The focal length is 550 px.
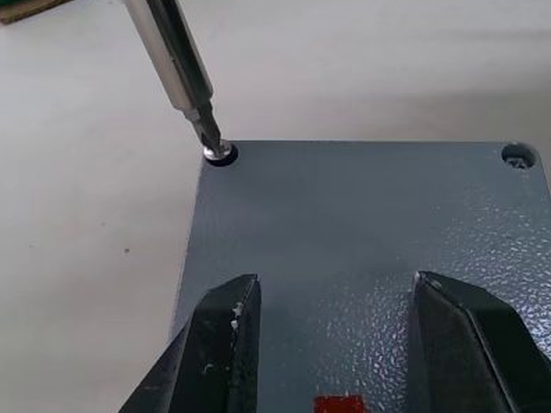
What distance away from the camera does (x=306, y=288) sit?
0.340 ft

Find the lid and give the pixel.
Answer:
[374, 250]

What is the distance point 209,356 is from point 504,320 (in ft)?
0.129

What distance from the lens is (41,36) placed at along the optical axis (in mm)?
260

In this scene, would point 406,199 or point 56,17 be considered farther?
point 56,17

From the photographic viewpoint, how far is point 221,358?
0.068 metres

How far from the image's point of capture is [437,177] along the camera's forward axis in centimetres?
11.9

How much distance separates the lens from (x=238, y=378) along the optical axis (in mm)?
68

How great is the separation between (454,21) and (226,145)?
167 millimetres

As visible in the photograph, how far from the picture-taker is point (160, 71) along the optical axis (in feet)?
0.348

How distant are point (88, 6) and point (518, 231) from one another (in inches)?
9.36

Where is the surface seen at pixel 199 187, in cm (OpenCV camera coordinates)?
(-1.6, -0.4, 12.0)

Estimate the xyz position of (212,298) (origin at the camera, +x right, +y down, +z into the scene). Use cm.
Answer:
(-1.0, 1.4, 8.4)

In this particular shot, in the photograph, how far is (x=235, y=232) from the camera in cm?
11.2

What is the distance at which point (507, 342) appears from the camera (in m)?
0.068

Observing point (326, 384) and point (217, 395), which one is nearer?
point (217, 395)

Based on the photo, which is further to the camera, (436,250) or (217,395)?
(436,250)
